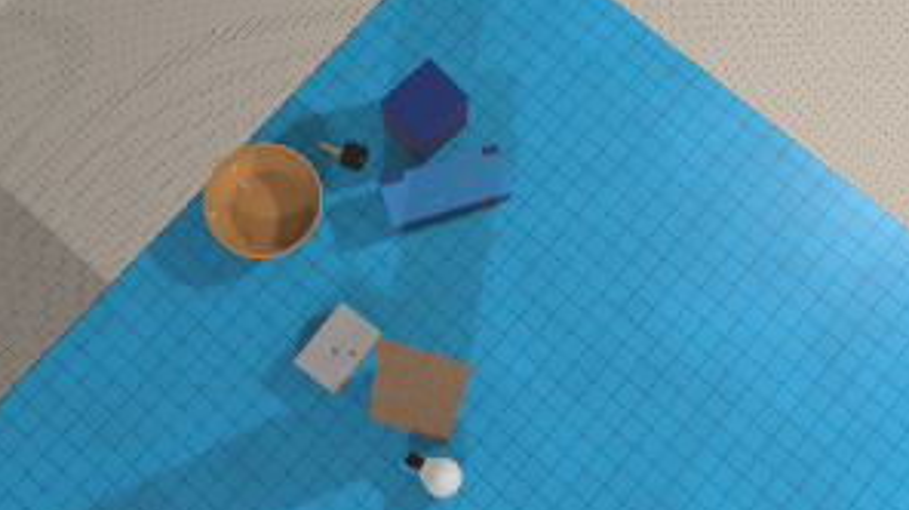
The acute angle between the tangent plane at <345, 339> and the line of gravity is 88°.
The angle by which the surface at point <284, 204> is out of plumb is 90°.
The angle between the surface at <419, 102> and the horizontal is 0°.
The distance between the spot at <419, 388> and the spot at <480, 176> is 19 centimetres.
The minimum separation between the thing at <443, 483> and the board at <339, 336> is 7 centimetres.
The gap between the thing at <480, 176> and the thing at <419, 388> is 10 centimetres.
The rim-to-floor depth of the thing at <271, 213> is 2 centimetres.
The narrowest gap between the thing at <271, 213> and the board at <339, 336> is 6 centimetres.
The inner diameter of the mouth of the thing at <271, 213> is 9 centimetres.
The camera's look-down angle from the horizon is 78°.
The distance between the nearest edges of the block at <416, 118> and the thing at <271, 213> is 7 centimetres.
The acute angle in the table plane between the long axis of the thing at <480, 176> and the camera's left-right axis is 17°.
